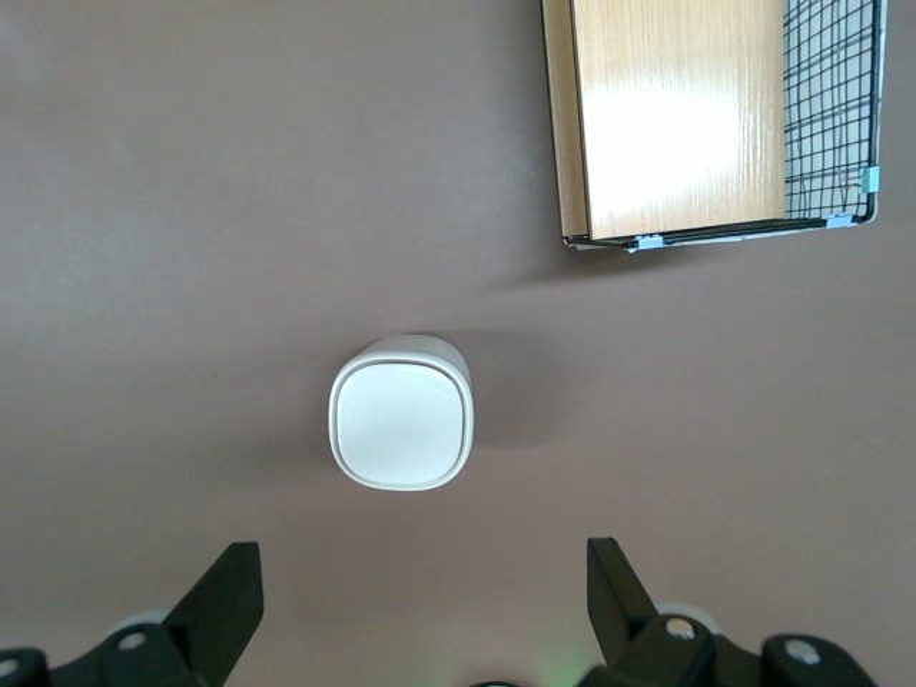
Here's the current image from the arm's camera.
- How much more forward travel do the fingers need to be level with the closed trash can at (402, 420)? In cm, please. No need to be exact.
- Approx. 35 centimetres.
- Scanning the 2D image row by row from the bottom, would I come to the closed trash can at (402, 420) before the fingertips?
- No.
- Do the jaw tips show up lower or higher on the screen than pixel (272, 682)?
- In the image, the jaw tips appear higher than pixel (272, 682).
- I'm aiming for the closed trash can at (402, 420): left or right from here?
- Left, I think.
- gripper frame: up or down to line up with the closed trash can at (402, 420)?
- It's down in the gripper's frame.
